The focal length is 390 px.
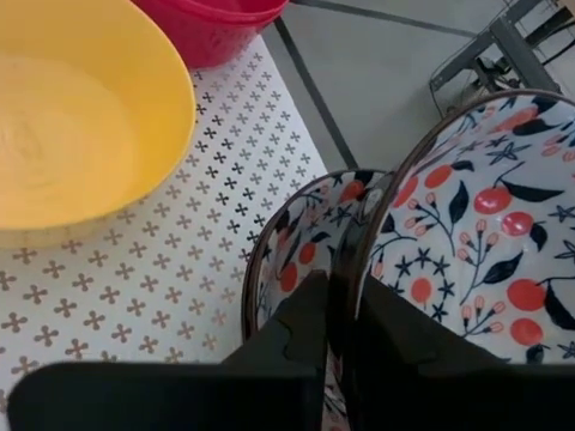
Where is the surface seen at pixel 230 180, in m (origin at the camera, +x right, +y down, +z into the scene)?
(-0.031, -0.019, 0.210)

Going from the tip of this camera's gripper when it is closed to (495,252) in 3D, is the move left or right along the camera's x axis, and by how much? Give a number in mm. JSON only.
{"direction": "right", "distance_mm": 70}

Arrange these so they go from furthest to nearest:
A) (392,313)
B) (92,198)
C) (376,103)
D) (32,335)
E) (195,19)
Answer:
(376,103) > (195,19) > (92,198) > (32,335) > (392,313)

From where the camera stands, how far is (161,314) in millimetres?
162

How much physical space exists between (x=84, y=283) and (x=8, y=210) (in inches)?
1.55

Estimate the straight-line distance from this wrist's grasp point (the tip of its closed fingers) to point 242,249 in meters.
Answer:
0.092

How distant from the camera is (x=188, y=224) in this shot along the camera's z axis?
186mm

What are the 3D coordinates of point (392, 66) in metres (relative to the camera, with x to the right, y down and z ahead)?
(0.644, -0.916, 2.370)

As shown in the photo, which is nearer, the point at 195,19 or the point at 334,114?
the point at 195,19

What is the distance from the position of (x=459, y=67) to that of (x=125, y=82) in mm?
2616

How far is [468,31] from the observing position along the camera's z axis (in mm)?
3239

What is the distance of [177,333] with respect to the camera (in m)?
0.162

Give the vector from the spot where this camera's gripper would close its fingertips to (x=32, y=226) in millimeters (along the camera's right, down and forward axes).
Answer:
(-87, -16, 6)

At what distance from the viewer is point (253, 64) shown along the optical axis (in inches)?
10.24

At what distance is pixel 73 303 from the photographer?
0.488 feet

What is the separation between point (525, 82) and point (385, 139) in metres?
0.899

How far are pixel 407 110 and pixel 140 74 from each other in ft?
7.393

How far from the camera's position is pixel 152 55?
0.171 metres

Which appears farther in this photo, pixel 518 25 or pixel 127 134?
pixel 518 25

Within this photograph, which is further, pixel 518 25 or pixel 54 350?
pixel 518 25

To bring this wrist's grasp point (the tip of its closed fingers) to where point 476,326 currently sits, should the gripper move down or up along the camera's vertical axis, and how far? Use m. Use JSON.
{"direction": "down", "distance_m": 0.025}

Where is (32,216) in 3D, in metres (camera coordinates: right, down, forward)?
(-0.098, 0.000, 0.151)

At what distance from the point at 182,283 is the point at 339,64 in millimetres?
2140

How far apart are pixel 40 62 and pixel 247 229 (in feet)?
0.400

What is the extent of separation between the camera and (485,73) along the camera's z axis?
2369 mm

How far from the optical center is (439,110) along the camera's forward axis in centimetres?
241.0

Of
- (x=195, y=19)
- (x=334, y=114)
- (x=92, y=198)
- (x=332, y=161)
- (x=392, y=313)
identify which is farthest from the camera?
(x=334, y=114)
